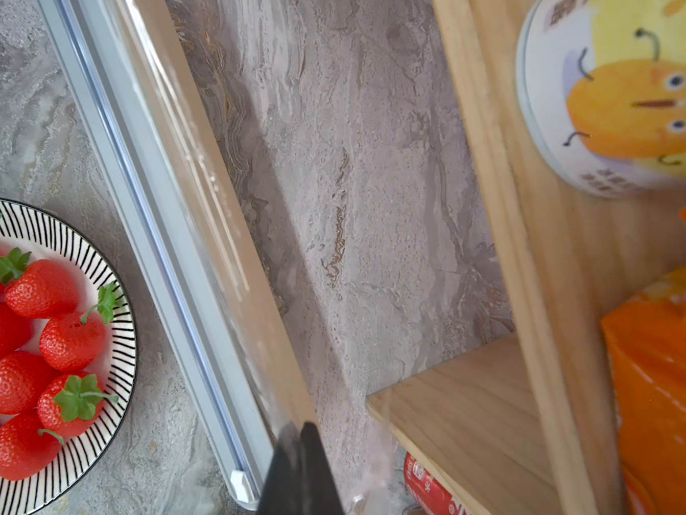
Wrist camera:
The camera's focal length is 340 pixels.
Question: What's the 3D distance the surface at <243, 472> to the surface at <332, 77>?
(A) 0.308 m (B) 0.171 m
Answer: A

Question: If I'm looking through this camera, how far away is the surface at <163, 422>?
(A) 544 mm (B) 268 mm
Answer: B

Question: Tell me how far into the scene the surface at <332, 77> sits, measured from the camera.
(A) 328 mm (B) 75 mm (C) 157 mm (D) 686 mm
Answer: A

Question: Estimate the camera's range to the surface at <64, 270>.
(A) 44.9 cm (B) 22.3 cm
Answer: B

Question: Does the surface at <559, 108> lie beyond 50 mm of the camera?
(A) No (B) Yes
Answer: B

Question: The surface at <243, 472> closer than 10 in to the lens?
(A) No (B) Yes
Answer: B

